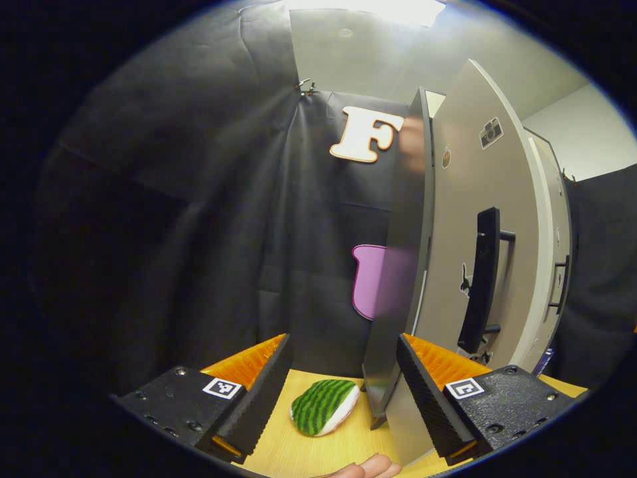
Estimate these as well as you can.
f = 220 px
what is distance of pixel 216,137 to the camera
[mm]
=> 389
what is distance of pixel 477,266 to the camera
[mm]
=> 141
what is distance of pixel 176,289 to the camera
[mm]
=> 354
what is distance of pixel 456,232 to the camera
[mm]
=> 259
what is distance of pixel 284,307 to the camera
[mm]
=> 678
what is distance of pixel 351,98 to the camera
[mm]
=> 770
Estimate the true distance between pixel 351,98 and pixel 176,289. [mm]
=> 1036
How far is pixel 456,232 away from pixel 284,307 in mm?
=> 593
